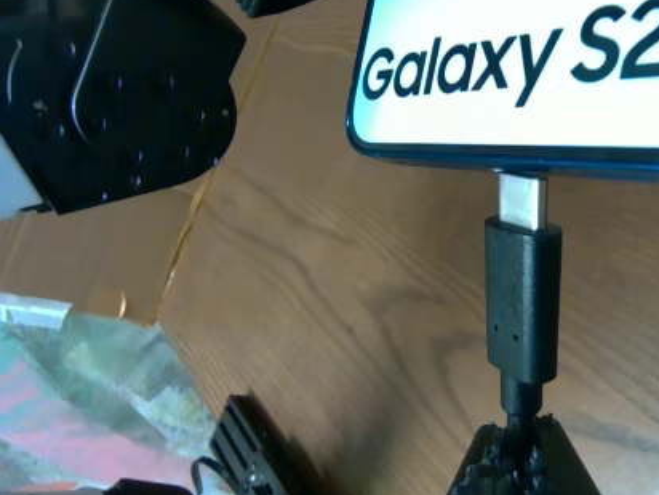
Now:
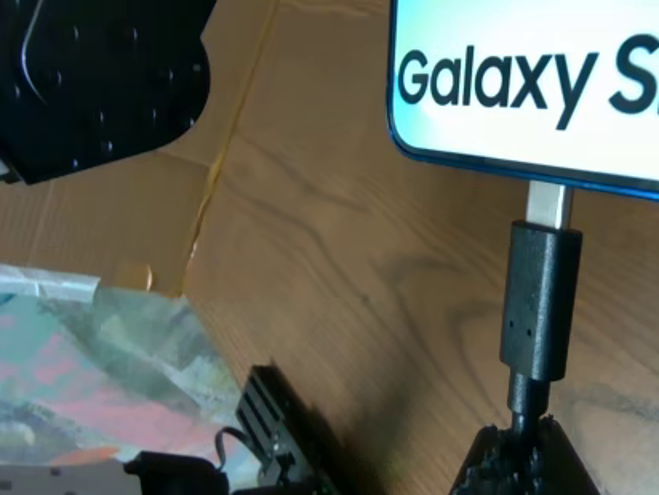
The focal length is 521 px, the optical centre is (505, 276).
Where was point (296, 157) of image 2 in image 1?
[283, 189]
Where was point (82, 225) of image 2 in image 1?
[57, 249]
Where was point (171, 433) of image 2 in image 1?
[134, 466]
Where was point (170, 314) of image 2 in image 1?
[141, 342]
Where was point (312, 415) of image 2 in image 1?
[291, 446]
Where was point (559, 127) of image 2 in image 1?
moved
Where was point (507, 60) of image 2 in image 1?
moved
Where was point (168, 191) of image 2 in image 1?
[149, 218]
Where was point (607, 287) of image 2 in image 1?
[587, 321]
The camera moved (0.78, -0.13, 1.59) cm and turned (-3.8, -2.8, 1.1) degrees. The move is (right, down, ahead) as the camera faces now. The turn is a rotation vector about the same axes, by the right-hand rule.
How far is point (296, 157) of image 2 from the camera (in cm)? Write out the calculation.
Same point in image 1: (283, 189)
Lens distortion: small
With the camera's turn undone = (283, 189) rotated by (3.8, 2.8, -1.1) degrees = (308, 159)
Disparity in x = 308 − 296 = 12 px
Pixels from centre = 308 − 505 = -197 px
Depth = (focal length × move right − pixels from centre × move ahead) / disparity = (521 × 0.78 − (-197) × 1.59) / 12 = (406.38 − (-313.23)) / 12 = 719.61 / 12 = 60.0 cm
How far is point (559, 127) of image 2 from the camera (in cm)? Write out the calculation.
Same point in image 1: it moved, so can't triangulate
Estimated depth ≈ 7.0 cm
